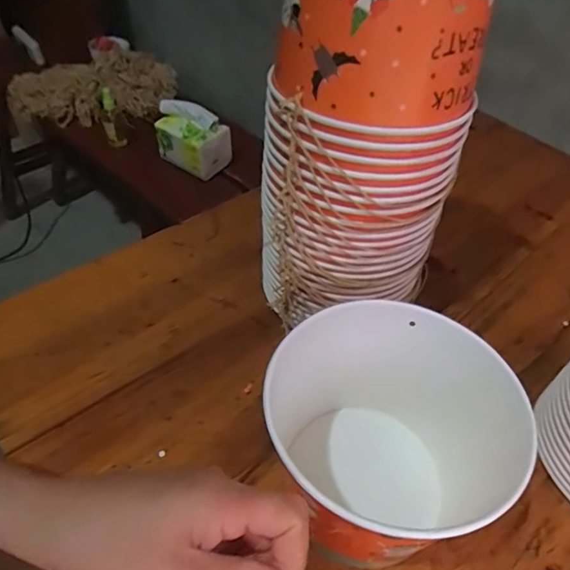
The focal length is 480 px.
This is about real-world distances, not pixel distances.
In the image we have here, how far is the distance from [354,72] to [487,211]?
412mm

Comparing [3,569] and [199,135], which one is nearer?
[3,569]

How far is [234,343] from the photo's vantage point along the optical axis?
485 mm

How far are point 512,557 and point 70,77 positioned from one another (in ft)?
4.023

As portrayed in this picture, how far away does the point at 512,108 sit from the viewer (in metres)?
0.831

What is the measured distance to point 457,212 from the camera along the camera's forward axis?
2.087 feet

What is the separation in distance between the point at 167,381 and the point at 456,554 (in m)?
0.285

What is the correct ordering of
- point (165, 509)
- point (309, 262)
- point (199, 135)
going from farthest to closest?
point (199, 135), point (309, 262), point (165, 509)

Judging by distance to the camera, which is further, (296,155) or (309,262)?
(309,262)

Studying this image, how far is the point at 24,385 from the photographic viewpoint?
440 mm

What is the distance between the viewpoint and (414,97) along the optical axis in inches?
12.74

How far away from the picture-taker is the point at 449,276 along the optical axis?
1.836 ft

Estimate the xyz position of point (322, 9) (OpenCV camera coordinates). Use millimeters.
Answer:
(24, -171, 311)

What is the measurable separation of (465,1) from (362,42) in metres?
0.065

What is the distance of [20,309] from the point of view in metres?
0.501

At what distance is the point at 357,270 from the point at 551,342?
249 mm

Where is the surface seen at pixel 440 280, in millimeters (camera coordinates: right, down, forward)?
(180, -4, 555)

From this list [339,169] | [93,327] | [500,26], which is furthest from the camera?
[500,26]

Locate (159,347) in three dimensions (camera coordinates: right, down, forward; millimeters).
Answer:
(-124, 63, 476)

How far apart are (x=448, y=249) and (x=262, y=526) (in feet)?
1.484

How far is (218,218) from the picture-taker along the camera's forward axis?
1.988 feet

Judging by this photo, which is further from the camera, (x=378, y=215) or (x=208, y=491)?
(x=378, y=215)

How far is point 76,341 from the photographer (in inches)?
18.81
